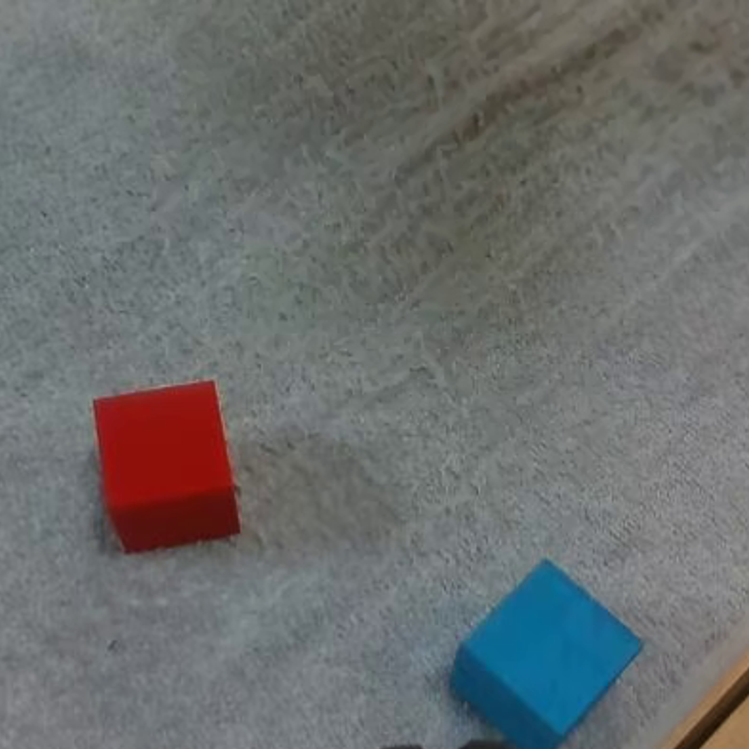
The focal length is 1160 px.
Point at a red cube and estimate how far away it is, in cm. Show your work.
Position in the image: (161, 464)
Edge pixels: (152, 389), (177, 545)
Apparent size = √((177 − 152)² + (545 − 389)²) = 158 px
Physical size ≈ 5.3 cm
Depth = focal length × physical size ÷ apparent size = 1160 × 5.3 ÷ 158 = 38.9 cm
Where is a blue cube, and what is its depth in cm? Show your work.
Position in the image: (546, 658)
Edge pixels: (487, 614), (590, 705)
Apparent size = √((590 − 487)² + (705 − 614)²) = 137 px
Physical size ≈ 3.9 cm
Depth = focal length × physical size ÷ apparent size = 1160 × 3.9 ÷ 137 = 33.0 cm
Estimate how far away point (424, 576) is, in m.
0.393
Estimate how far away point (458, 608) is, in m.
0.388
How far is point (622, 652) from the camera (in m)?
0.340
